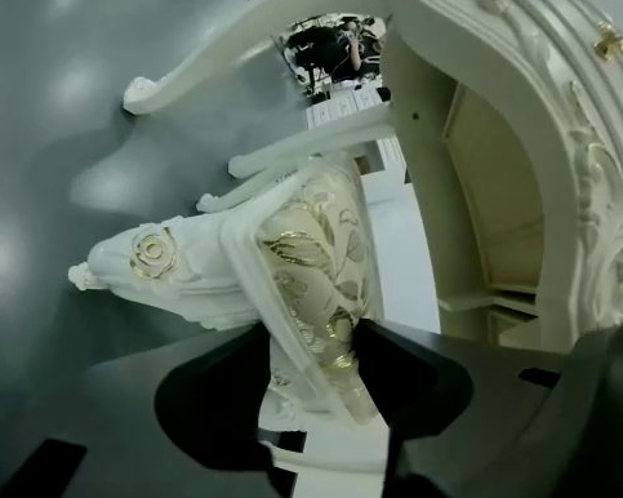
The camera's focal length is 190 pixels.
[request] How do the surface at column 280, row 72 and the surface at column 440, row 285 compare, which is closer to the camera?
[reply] surface at column 440, row 285
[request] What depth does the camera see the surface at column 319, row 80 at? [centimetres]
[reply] 189.7
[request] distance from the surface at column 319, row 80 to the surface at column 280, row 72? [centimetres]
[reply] 100.2
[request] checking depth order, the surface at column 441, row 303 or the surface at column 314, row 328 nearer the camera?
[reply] surface at column 314, row 328
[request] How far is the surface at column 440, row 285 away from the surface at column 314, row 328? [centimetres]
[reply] 34.0
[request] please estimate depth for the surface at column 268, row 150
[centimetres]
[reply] 52.0
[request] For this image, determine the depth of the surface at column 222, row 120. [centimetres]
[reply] 58.7
